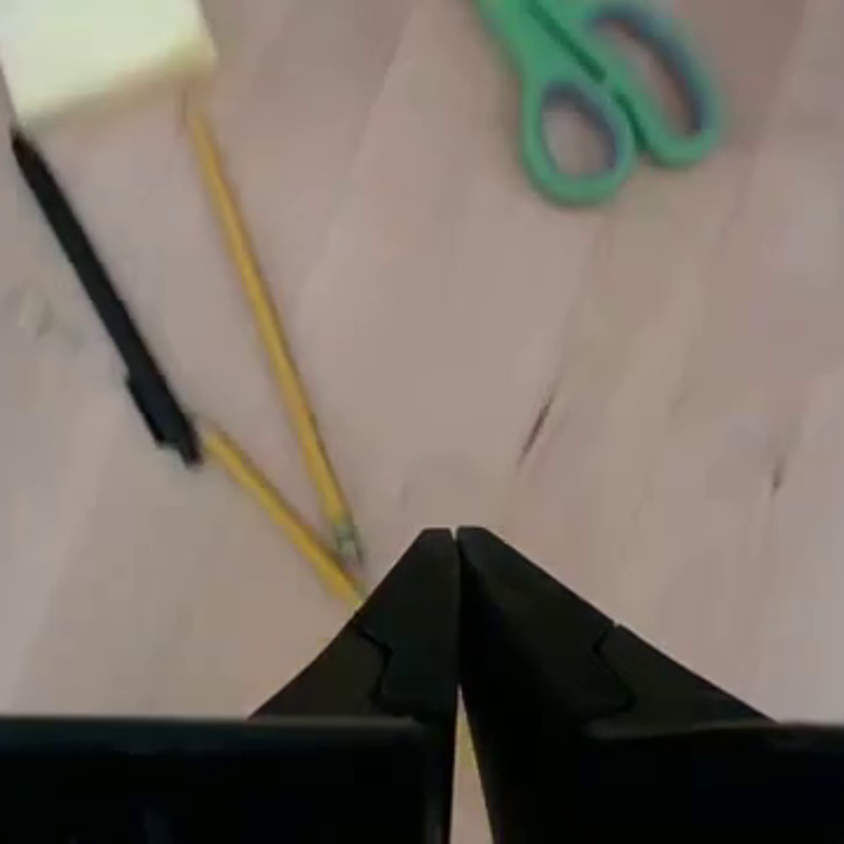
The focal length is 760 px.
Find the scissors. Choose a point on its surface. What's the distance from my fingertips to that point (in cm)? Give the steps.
Where the fingertips would meet: pixel (431, 562), depth: about 11.0 cm
Scissors: pixel (580, 78), depth: about 27.7 cm
Ahead = object depth - fingertip depth = 27.7 - 11.0 = 16.7 cm
Right of the fingertips: about 7.0 cm
Down from the fingertips: about -14.8 cm
Straight-line distance = sqrt(ahead^2 + right^2 + down^2) = sqrt(16.7^2 + 7.0^2 + (-14.8)^2) = 23.4 cm
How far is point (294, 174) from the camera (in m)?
0.28
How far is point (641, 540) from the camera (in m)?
0.27
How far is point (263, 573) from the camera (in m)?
0.27
